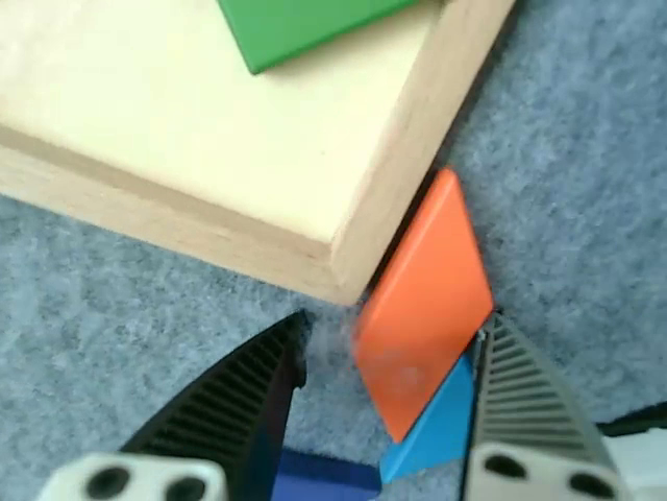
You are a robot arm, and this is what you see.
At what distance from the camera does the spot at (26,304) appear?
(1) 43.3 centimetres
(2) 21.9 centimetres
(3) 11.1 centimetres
(3)
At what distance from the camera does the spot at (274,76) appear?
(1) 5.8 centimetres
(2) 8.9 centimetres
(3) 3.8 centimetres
(2)
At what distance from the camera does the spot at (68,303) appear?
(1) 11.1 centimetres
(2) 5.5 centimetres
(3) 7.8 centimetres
(1)
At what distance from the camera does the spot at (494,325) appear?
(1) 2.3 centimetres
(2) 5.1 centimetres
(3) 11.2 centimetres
(3)
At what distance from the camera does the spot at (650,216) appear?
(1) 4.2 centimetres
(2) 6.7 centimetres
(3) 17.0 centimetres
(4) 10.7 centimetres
(4)
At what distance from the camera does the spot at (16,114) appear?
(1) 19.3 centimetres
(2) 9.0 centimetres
(2)
